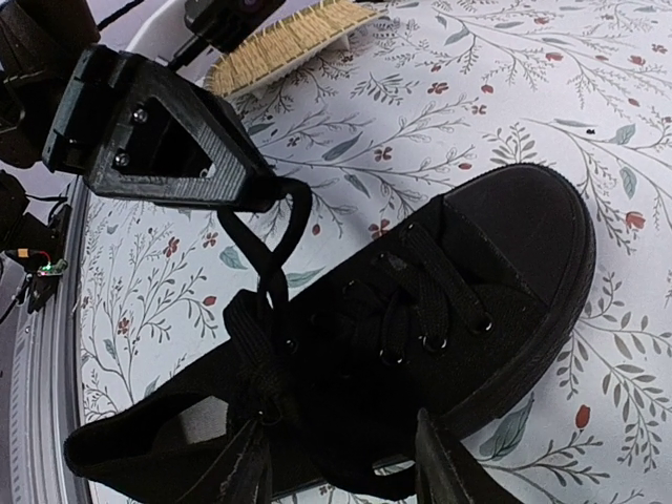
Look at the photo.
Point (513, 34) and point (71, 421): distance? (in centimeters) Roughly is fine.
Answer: The distance is about 52 centimeters.
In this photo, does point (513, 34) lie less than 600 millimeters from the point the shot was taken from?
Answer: Yes
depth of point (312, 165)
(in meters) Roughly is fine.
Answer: Roughly 0.26 meters from the viewpoint.
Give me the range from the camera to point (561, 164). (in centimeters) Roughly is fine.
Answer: About 17 centimeters.
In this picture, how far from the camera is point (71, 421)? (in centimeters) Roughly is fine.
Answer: 22 centimeters or so.
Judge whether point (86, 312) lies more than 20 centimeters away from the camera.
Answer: Yes
